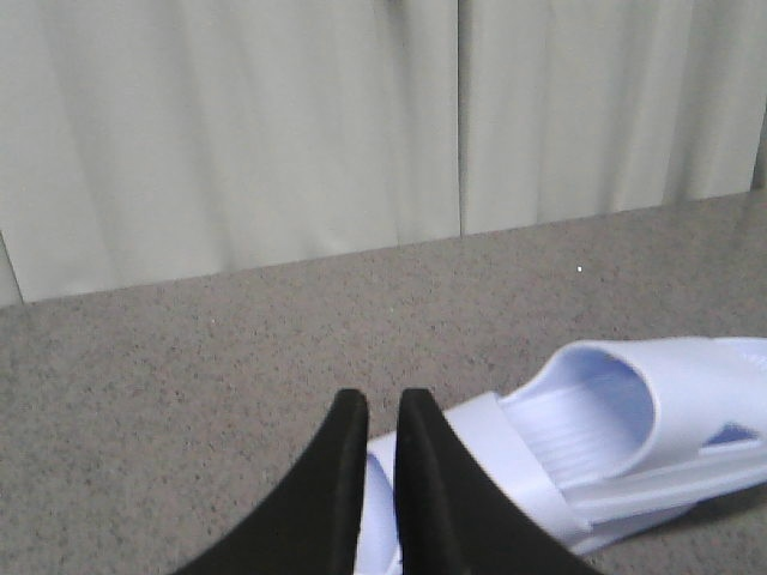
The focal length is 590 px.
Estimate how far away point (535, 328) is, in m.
0.499
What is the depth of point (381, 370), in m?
0.454
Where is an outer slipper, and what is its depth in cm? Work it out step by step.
Location: (629, 431)
Endpoints: (591, 342), (664, 520)
Apparent span = √((664 - 591)² + (520 - 342)²) = 192 px
True span ≈ 10.0 cm
Distance from the camera = focal length × true span / apparent span = 590 × 10.0 / 192 = 30.7 cm
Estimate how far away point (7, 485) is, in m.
0.366
